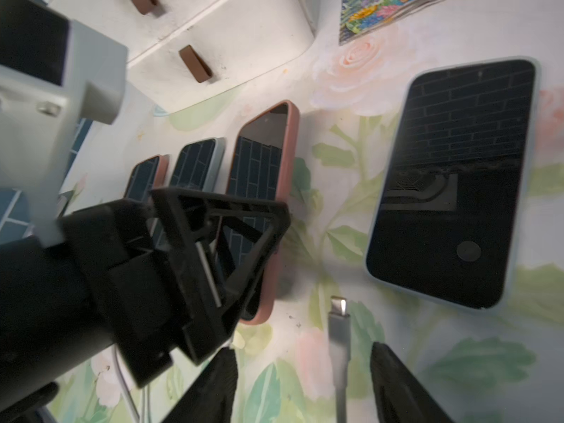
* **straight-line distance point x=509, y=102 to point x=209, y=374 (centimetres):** 20.3
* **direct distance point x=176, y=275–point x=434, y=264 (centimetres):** 13.3
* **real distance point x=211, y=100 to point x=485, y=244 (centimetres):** 34.9
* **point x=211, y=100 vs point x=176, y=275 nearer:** point x=176, y=275
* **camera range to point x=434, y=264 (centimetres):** 13.1
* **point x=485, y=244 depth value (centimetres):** 12.0
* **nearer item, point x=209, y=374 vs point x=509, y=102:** point x=209, y=374
